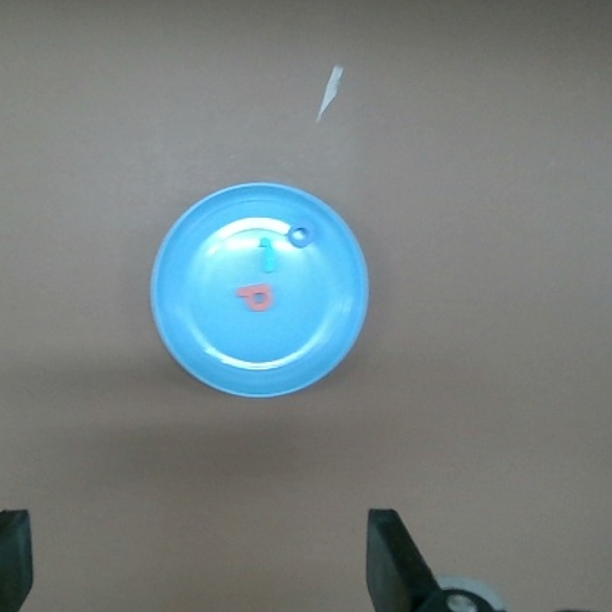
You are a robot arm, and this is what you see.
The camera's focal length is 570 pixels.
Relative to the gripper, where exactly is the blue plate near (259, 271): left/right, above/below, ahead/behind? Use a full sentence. Move the gripper 3.1 centimetres right, 6.2 centimetres up and 38.4 centimetres forward.
